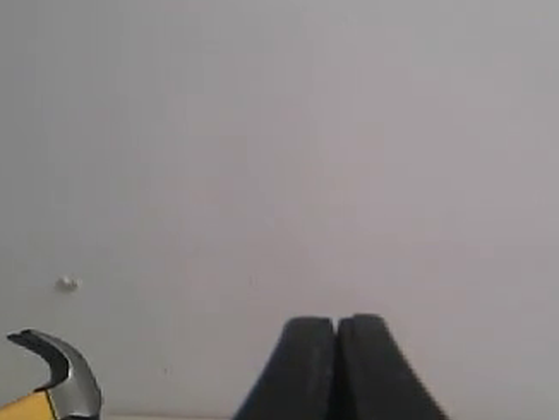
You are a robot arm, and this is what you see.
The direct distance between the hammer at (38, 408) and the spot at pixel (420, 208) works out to three hundred twenty-one millimetres.
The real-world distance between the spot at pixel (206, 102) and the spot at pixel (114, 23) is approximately ninety-eight millimetres.
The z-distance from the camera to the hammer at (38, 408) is four hundred eighty millimetres.
